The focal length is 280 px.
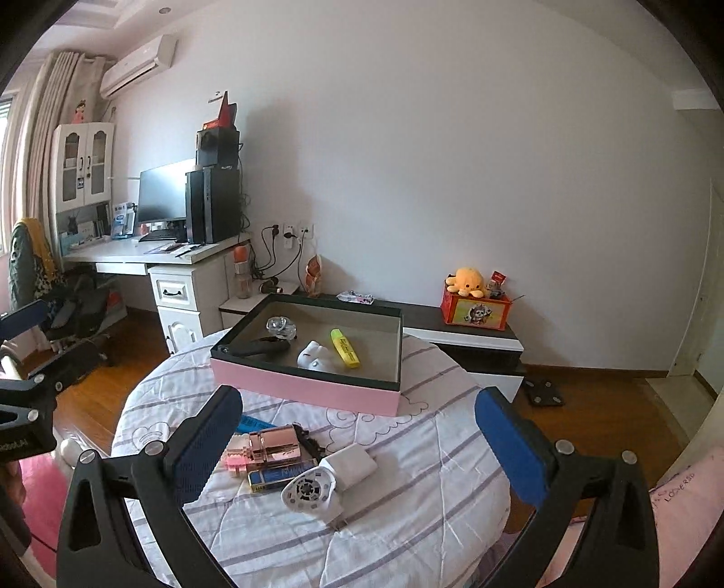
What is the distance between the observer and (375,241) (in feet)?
4.564

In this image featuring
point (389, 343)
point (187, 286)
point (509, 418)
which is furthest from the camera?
point (187, 286)

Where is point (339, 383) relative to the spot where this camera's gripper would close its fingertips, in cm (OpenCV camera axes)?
(-2.3, 5.8, 21.9)

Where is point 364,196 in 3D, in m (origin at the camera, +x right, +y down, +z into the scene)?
(0.044, -0.563, 1.310)

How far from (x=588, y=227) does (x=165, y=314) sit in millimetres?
2326

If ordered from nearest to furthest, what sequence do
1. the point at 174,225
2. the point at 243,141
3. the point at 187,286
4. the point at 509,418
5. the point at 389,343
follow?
the point at 509,418, the point at 389,343, the point at 187,286, the point at 243,141, the point at 174,225

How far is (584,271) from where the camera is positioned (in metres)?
1.251

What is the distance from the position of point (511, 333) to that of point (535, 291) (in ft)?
1.177

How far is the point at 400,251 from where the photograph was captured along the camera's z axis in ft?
4.574

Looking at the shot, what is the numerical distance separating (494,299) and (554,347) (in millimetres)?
722

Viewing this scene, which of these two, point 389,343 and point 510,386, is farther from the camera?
point 510,386

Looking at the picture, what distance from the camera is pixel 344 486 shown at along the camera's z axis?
0.765 ft

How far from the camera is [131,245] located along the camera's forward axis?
1.242 meters

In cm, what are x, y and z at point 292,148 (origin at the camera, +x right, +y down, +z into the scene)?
(-33.2, -83.9, 125.0)

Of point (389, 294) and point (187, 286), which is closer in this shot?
point (187, 286)

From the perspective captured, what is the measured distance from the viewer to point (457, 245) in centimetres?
133.7

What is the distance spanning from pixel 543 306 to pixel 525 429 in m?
1.680

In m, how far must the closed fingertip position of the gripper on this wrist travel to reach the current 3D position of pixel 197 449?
0.080

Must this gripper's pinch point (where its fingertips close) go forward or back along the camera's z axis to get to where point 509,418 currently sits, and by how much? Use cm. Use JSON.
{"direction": "back", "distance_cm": 4.9}

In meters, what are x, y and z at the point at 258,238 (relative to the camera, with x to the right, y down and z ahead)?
(-0.545, -0.399, 1.455)

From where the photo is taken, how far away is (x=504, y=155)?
43.89 inches

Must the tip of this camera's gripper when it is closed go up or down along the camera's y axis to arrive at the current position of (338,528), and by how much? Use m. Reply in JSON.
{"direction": "down", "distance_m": 0.172}

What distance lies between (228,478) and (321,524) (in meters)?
0.113

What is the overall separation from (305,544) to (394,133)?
1.475 m

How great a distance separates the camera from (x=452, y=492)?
242mm

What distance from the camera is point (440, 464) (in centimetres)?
28.0

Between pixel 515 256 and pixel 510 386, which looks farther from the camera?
pixel 515 256
